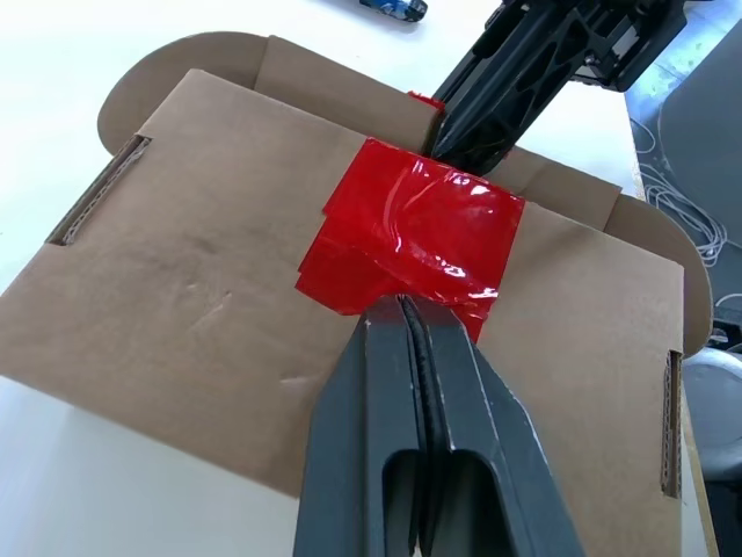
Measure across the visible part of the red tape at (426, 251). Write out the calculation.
True span ≈ 4.7 cm
Opposite edges: (324, 213), (501, 280)
Span in the image = √((501 − 324)² + (280 − 213)²) = 189 px
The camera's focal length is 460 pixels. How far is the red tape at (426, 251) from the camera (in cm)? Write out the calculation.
Distance from the camera = focal length × true span / span in the image = 460 × 4.7 / 189 = 11.4 cm
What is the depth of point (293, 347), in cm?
9.7
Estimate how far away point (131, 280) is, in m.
0.097
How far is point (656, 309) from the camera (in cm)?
11.6
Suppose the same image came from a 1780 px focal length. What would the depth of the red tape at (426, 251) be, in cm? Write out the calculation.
Distance from the camera = focal length × true span / span in the image = 1780 × 4.7 / 189 = 44.3 cm
